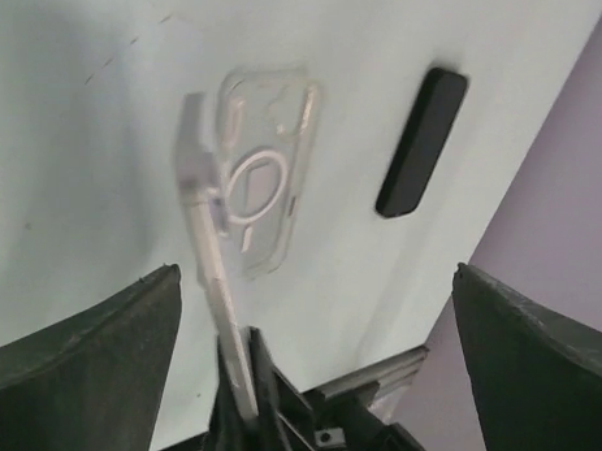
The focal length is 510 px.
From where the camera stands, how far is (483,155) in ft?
2.13

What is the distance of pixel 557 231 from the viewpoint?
2.714 feet

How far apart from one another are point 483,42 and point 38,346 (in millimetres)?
502

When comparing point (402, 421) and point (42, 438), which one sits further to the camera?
point (402, 421)

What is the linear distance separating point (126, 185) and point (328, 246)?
224mm

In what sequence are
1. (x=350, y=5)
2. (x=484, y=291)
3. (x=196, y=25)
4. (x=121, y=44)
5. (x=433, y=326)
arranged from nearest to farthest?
(x=484, y=291) → (x=121, y=44) → (x=196, y=25) → (x=350, y=5) → (x=433, y=326)

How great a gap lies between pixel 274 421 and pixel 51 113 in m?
0.16

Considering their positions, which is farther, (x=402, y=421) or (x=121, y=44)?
(x=402, y=421)

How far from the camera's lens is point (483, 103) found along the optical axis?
56.5cm

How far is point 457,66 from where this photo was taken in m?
0.47

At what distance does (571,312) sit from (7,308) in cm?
82.1

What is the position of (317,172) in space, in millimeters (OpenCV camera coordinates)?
(13, -41, 380)

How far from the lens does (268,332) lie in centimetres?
44.5

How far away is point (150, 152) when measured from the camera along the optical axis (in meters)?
0.26

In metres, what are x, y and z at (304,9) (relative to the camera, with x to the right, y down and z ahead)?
(0.002, -0.127, 0.291)

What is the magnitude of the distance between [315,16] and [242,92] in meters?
0.07

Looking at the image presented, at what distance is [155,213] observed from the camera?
0.934 feet

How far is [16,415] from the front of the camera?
7.0 cm

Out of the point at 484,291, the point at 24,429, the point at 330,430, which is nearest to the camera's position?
the point at 24,429

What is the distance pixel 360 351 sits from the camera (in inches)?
25.92

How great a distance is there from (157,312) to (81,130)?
0.448ft

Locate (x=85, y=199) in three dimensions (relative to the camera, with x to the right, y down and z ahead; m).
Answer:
(-0.104, -0.013, 0.248)

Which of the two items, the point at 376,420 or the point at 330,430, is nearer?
the point at 330,430
